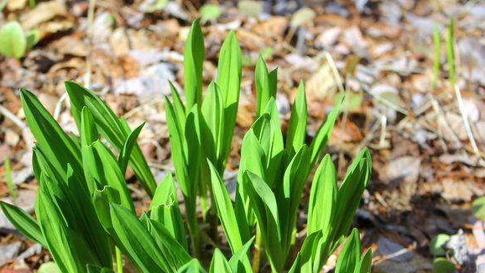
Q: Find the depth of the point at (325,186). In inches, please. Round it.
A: approximately 17 inches
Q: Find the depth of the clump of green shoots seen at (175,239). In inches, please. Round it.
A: approximately 16 inches
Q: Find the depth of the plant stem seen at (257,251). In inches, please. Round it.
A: approximately 21 inches
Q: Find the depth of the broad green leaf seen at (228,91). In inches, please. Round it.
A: approximately 20 inches
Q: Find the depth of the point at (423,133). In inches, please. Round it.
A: approximately 31 inches
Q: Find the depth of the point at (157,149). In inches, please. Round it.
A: approximately 28 inches
